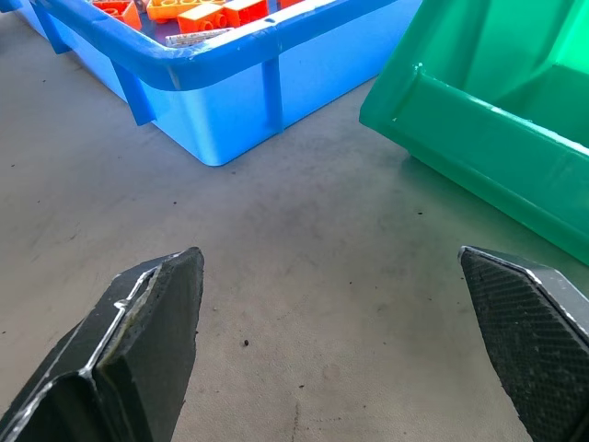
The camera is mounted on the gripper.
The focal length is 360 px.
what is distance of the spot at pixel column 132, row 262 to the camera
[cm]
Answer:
I'd say 14.8 centimeters.
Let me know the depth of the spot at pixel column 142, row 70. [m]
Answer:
It's 0.150 meters away.
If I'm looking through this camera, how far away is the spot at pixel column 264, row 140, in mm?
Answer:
Maybe 209 millimeters.
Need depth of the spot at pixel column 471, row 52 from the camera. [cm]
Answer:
Somewhere near 17.4 centimeters.
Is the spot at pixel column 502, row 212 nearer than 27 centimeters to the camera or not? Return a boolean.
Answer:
true
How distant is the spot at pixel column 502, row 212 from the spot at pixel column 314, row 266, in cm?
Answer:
The distance is about 7.9 centimeters.
